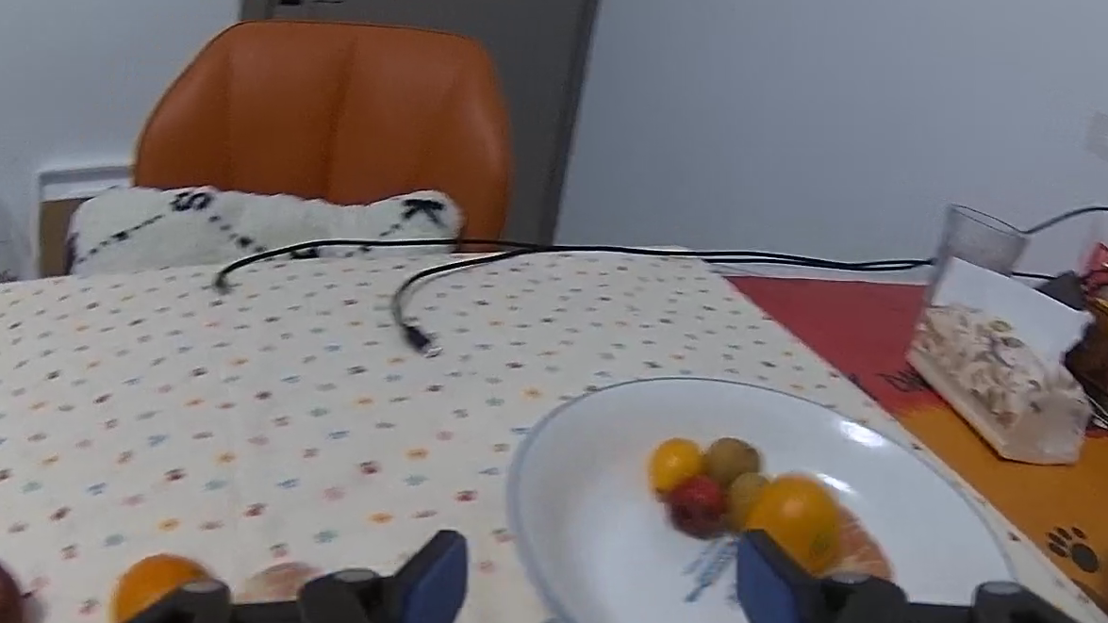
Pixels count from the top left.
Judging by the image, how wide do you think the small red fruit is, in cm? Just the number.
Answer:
2.4
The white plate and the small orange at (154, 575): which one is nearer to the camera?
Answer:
small orange
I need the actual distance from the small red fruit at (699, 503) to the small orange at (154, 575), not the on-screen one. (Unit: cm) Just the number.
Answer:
20.5
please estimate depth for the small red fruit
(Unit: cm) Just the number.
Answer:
28.1
